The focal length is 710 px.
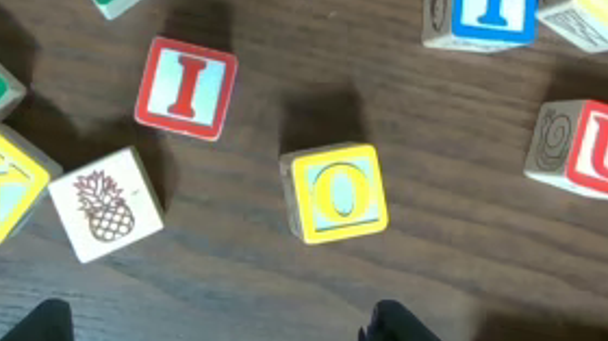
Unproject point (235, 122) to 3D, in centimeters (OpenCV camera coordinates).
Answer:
(-2.6, -1.8, 26.8)

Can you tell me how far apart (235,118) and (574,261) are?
144 mm

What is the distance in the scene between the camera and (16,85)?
0.778 ft

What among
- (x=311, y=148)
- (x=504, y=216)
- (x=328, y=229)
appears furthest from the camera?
(x=504, y=216)

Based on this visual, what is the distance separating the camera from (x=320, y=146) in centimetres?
27.4

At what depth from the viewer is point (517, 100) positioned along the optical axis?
0.287m

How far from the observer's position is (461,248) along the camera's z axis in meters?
0.287

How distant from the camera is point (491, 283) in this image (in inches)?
11.40

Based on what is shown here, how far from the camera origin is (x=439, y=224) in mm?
285

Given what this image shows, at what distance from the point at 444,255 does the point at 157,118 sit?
0.125 metres

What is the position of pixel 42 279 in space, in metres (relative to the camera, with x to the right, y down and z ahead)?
(-0.097, 0.040, 0.258)

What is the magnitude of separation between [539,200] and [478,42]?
7.3 cm

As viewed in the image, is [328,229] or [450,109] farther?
[450,109]

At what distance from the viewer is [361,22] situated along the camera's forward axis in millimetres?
274

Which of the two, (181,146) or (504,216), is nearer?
(181,146)

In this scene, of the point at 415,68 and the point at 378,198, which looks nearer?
the point at 378,198

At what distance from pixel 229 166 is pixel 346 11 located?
75 mm

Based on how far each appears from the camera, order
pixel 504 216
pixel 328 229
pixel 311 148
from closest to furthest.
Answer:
pixel 328 229
pixel 311 148
pixel 504 216

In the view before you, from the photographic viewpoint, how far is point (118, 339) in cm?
26.5

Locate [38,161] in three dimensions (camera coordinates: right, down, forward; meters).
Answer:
(-0.090, -0.003, 0.230)

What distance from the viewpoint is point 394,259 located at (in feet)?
0.925

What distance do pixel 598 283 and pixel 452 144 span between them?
7.9 centimetres

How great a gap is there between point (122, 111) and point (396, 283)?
12.3 centimetres
